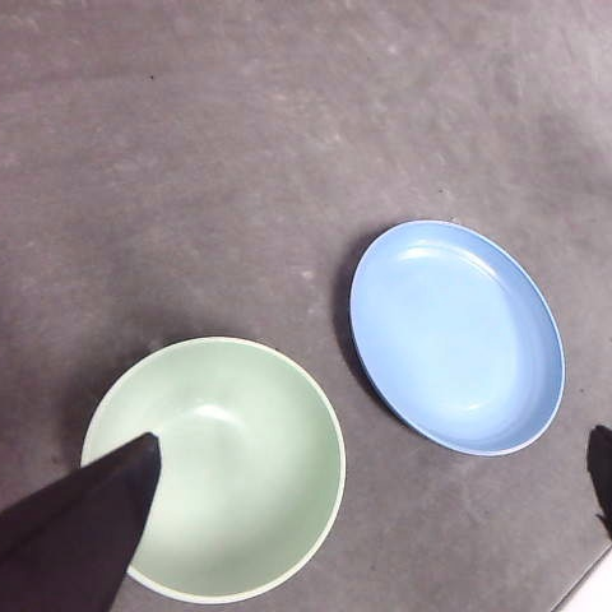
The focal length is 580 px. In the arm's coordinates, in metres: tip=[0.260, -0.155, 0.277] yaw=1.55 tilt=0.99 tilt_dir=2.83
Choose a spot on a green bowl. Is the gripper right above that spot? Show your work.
Green bowl: at (246, 502)
Spot straight below the gripper: (206, 580)
Error right in the image ~ 0.021 m
Error up in the image ~ 0.046 m
Image right, in the arm's axes = (cos(yaw), sin(yaw)) = (cos(1.55), sin(1.55)) = (0.021, 1.000)
Image up, in the arm's axes = (-sin(yaw), cos(yaw)) = (-1.000, 0.021)
Move = error right * image right + error up * image up = 0.021 * (0.021, 1.000) + 0.046 * (-1.000, 0.021) = (-0.046, 0.022) m
Target = tip + move = (0.260, -0.155) + (-0.046, 0.022) = (0.214, -0.133) m
Length of the move = sqrt((-0.046)**2 + 0.022**2) = 0.051 m
Lined up (within 0.02 m)? 0.051 >= 0.02, so no
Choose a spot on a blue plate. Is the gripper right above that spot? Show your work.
Blue plate: at (457, 334)
Spot straight below the gripper: (206, 580)
Error right in the image ~ 0.179 m
Error up in the image ~ 0.198 m
Image right, in the arm's axes = (cos(yaw), sin(yaw)) = (cos(1.55), sin(1.55)) = (0.021, 1.000)
Image up, in the arm's axes = (-sin(yaw), cos(yaw)) = (-1.000, 0.021)
Move = error right * image right + error up * image up = 0.179 * (0.021, 1.000) + 0.198 * (-1.000, 0.021) = (-0.194, 0.183) m
Target = tip + move = (0.260, -0.155) + (-0.194, 0.183) = (0.066, 0.028) m
Length of the move = sqrt((-0.194)**2 + 0.183**2) = 0.267 m
Lined up (within 0.02 m)? 0.267 >= 0.02, so no
